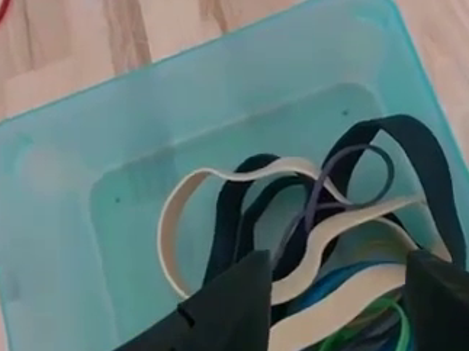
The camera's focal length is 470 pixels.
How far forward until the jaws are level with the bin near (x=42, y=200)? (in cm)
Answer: 14.4
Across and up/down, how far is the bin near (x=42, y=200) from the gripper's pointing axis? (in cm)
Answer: 14.9 to the left / 4.2 down
